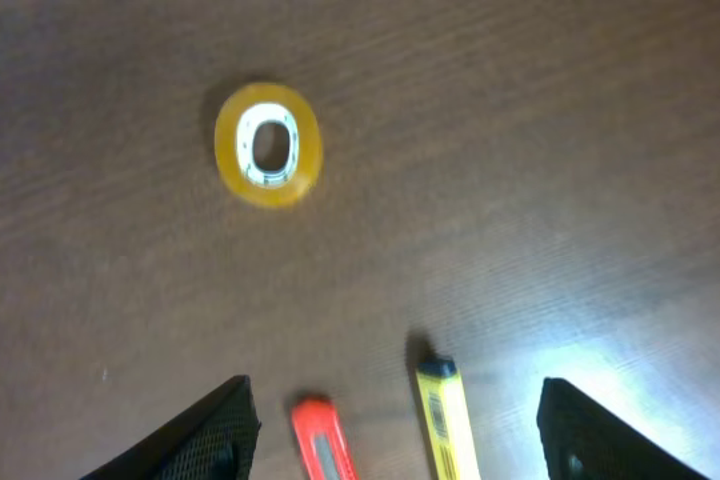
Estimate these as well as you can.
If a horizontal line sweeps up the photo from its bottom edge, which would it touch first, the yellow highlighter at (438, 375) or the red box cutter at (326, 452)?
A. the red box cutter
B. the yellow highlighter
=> A.
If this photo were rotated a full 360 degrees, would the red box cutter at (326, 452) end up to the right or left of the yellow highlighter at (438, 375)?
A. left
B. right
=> A.
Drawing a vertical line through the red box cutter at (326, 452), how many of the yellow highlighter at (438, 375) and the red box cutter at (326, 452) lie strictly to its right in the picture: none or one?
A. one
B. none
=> A.
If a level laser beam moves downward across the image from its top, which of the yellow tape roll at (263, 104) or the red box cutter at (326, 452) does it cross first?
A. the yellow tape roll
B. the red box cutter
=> A.
